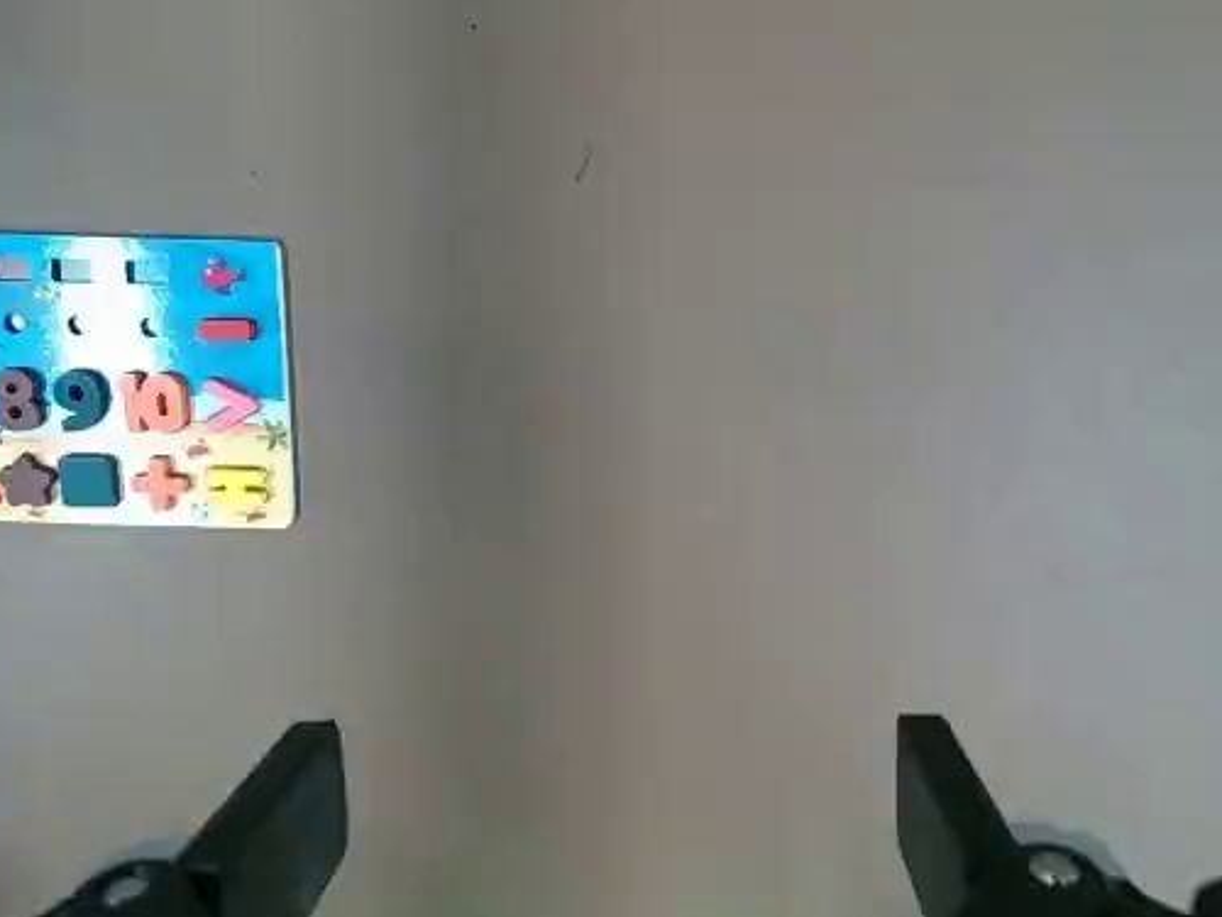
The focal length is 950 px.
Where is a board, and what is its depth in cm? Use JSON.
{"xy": [94, 380], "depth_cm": 57.4}
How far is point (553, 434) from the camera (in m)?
0.58
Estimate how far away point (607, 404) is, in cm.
57.3
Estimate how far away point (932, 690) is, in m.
0.60
